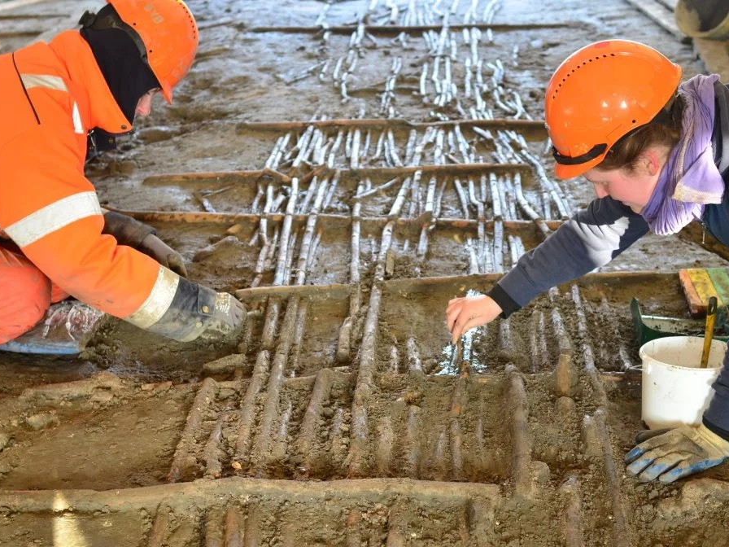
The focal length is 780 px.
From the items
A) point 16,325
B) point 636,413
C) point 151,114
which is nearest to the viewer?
point 636,413

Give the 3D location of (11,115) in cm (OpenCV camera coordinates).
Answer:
(-132, -59, 291)

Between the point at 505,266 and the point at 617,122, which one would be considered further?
the point at 505,266

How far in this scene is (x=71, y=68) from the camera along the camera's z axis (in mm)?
3009

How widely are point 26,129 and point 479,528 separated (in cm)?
213

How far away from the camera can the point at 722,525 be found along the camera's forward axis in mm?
2382

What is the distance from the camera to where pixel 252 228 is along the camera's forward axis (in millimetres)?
4487

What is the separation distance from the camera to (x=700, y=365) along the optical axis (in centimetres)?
260

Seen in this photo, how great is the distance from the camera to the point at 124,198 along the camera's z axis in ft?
16.4

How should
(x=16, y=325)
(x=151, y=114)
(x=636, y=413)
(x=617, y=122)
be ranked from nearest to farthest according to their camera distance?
(x=617, y=122), (x=636, y=413), (x=16, y=325), (x=151, y=114)

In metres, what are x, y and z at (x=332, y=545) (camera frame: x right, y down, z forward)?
(-0.10, 0.84, 2.40)

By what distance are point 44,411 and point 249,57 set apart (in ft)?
17.4

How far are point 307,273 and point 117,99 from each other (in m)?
1.32

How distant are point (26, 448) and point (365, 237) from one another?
2078 millimetres

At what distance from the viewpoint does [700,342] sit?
2.63m

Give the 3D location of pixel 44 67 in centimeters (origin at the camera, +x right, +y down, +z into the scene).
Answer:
(-124, -80, 301)

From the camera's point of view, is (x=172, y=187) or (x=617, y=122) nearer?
(x=617, y=122)

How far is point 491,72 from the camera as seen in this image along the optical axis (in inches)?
267

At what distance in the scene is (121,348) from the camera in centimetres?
355

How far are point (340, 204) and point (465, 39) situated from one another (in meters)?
3.77

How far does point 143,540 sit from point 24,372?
1.23 meters

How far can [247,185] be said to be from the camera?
504 centimetres

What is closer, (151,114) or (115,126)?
(115,126)
